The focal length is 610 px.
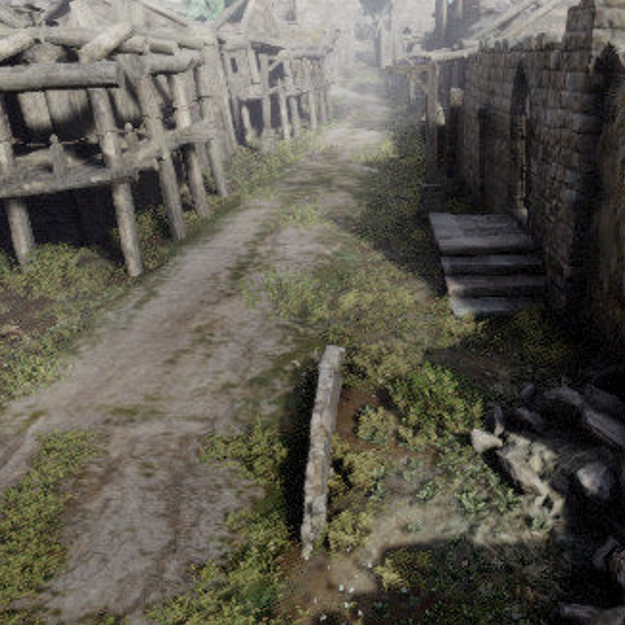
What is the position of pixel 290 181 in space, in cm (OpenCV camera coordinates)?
(-78, -513, 2379)

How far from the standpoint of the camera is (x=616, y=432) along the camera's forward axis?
808cm

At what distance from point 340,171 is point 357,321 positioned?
13775 millimetres

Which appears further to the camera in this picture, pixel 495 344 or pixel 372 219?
pixel 372 219

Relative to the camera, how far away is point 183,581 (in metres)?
7.57

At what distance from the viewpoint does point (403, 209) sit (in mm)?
19214

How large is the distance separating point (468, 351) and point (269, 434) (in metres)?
4.13

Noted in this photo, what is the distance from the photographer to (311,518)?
788cm

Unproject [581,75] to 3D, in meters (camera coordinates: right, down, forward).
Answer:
(4.73, -4.17, 9.76)

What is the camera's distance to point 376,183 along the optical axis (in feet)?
75.9

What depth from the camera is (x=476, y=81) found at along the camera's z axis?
19597 mm

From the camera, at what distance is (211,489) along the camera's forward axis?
8.74 meters

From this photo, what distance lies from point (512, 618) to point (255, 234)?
12612mm

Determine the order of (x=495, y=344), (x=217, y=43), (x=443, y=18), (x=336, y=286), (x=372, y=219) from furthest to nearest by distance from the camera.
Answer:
(x=443, y=18), (x=217, y=43), (x=372, y=219), (x=336, y=286), (x=495, y=344)

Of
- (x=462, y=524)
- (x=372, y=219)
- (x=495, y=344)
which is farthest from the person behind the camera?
(x=372, y=219)

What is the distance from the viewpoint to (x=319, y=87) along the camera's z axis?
42754 millimetres

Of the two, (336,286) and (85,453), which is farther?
(336,286)

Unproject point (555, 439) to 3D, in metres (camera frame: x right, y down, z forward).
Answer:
(3.49, 1.82, 8.66)

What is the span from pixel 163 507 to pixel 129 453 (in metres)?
1.32

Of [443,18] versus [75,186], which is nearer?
[75,186]

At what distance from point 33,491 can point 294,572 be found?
3.65 m

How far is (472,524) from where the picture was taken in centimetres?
797

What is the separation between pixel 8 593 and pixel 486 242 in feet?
35.5
